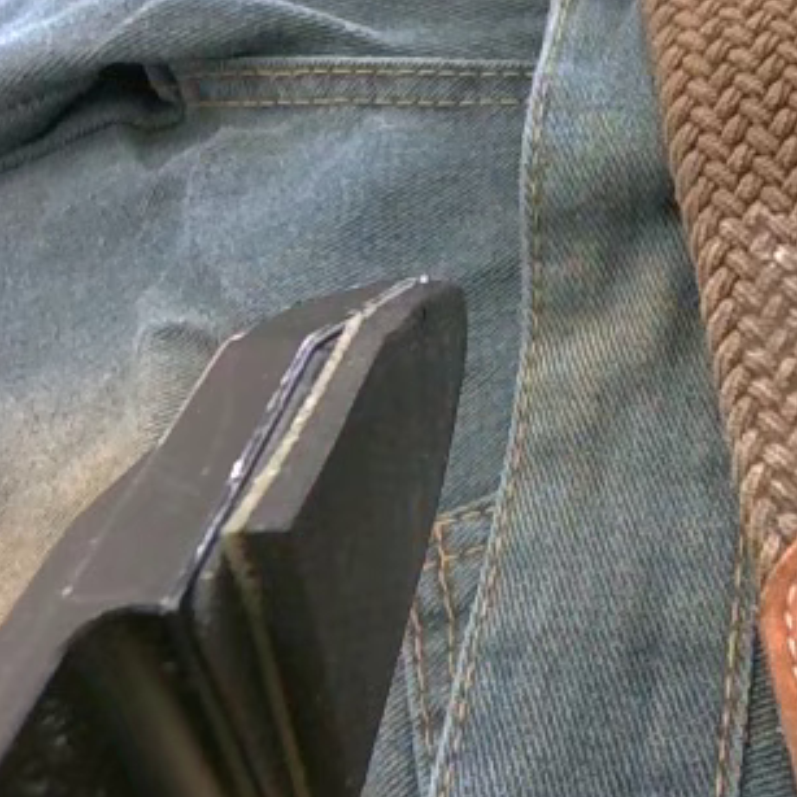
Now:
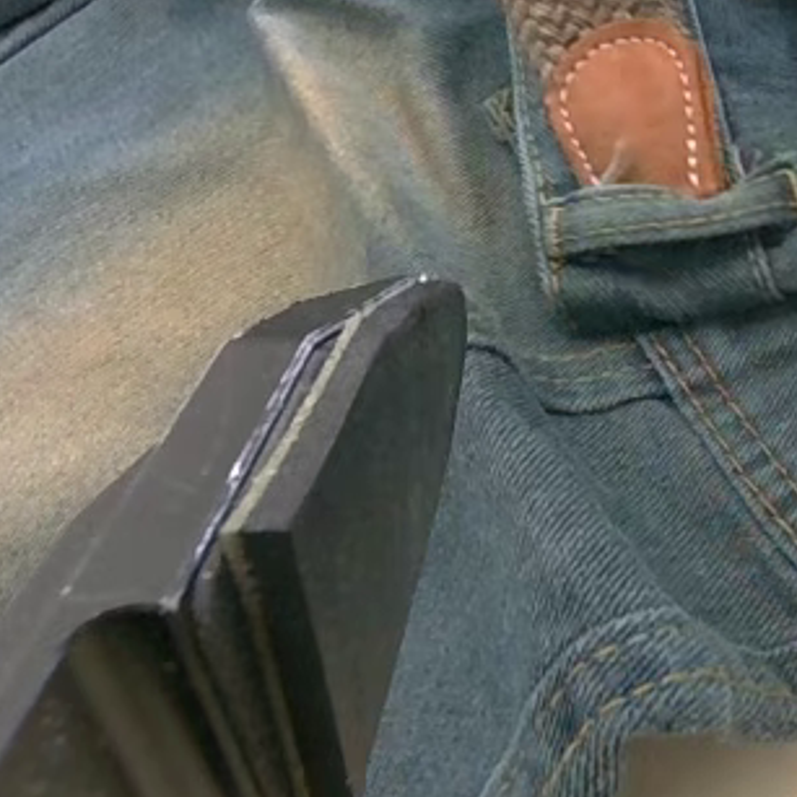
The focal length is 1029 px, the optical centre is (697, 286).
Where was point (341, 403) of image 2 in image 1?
on the gripper
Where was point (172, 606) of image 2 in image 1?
on the gripper
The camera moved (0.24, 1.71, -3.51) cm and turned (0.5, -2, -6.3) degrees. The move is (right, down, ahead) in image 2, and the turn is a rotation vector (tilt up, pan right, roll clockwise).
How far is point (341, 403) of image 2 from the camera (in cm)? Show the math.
In image 1: it moves with the camera, so can't triangulate
Depth by eye ≈ 7.1 cm
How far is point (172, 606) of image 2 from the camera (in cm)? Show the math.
In image 1: it moves with the camera, so can't triangulate
Depth by eye ≈ 5.8 cm
